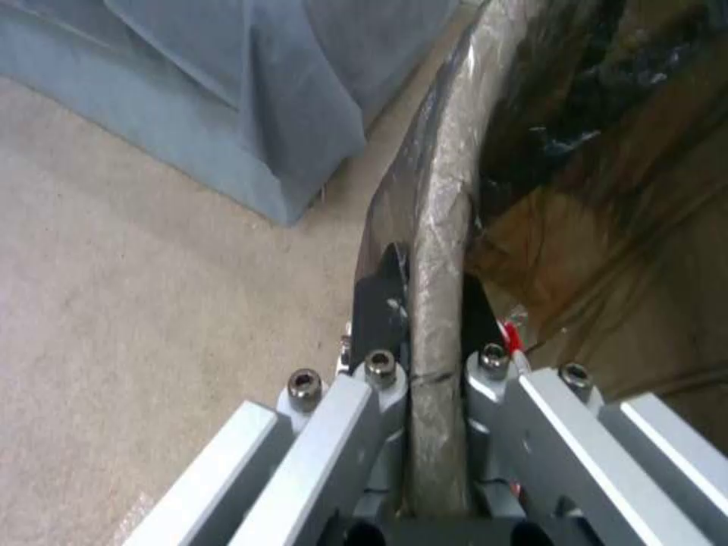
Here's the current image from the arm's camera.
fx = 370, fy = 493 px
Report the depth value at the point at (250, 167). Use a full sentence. The point at (250, 167) is at a depth of 54.2 cm.
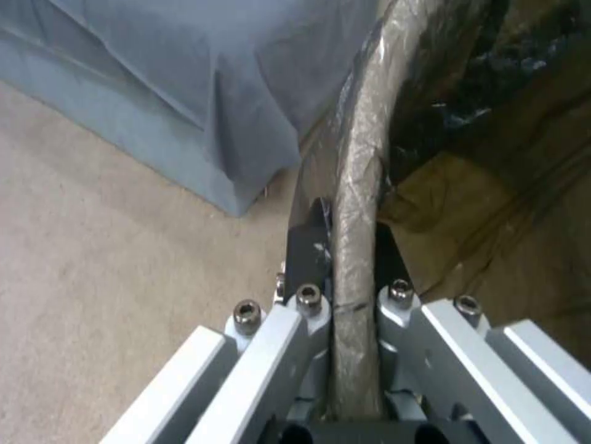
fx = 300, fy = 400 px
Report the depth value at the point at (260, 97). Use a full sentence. The point at (260, 97) is at a depth of 43.6 cm.
